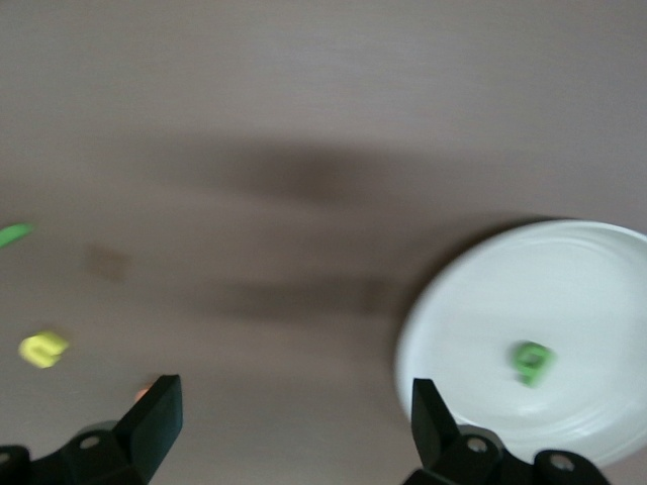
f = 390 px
How distant is point (470,395) from point (603,61), in millimetres? Use a full sentence. -> Taking depth into account, point (603,61) and point (470,395) are 237 millimeters apart.
What depth would a depth sensor at the camera report for point (276,267), in millimetres? Use a full sentence. -> The camera depth at point (276,267) is 273 millimeters.
farther from camera: point (523,24) than point (33,198)? -> no
how far away is point (33,198) from point (28,398)
Use millimetres. Use a full sentence. -> The straight-line distance between point (28,398) and point (33,198) is 172 millimeters.
What's the depth to point (339,311), in millimetres? Use a full sentence. -> By my estimate, point (339,311) is 281 millimeters from the camera.
Could you figure out which of point (28,398) and point (603,61) is farther away? Use a full sentence. -> Checking point (28,398) against point (603,61), the farther from the camera turns out to be point (28,398).
